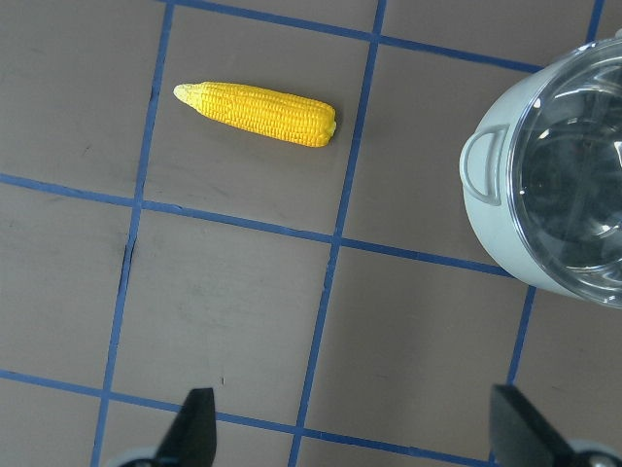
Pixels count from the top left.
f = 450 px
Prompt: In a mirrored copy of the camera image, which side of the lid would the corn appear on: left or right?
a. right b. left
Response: a. right

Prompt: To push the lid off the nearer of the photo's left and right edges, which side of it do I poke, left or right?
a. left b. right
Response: a. left

